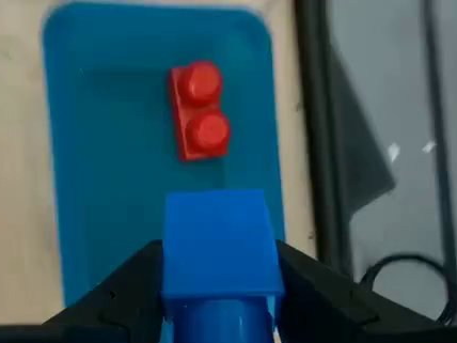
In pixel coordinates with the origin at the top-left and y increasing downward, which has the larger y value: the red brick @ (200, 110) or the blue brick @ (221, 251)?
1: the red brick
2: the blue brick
2
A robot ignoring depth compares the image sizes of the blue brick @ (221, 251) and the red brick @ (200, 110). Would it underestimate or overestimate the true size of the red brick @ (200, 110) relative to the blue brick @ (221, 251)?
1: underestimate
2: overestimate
1
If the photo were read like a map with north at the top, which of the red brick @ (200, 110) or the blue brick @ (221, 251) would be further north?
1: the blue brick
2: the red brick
2
